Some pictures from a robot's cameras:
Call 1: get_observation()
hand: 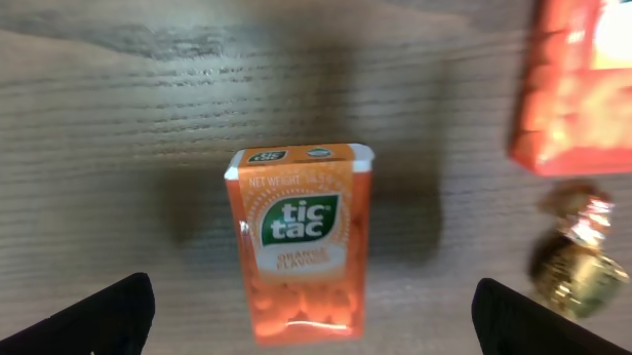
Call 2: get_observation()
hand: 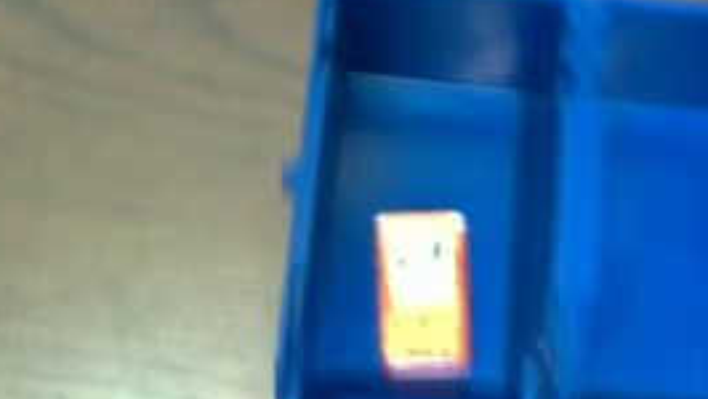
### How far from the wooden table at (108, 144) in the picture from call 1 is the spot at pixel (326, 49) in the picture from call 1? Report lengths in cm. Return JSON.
{"estimate_cm": 6.7}

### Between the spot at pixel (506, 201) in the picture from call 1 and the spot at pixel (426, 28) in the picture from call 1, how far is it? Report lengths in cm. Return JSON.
{"estimate_cm": 6.0}

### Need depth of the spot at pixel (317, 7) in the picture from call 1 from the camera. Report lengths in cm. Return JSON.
{"estimate_cm": 8.3}

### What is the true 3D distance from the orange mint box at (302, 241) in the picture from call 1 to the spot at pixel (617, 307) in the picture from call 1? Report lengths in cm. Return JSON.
{"estimate_cm": 12.5}

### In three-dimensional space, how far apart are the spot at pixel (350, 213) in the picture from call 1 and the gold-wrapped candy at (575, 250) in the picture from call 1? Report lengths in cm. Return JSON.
{"estimate_cm": 7.7}

